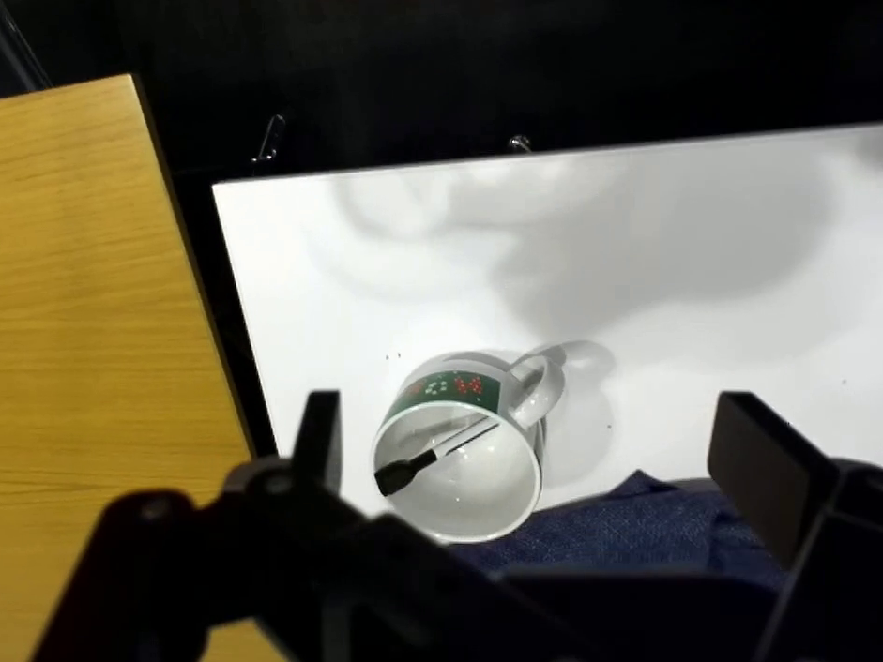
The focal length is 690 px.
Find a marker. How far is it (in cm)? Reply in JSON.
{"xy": [401, 475], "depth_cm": 48.1}
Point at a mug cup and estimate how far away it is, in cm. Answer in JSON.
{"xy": [480, 482], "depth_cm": 52.9}
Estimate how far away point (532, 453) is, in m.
0.45
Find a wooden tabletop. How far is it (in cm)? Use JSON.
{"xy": [4, 309], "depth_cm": 60.7}
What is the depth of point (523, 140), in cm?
124.8
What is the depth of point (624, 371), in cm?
50.6
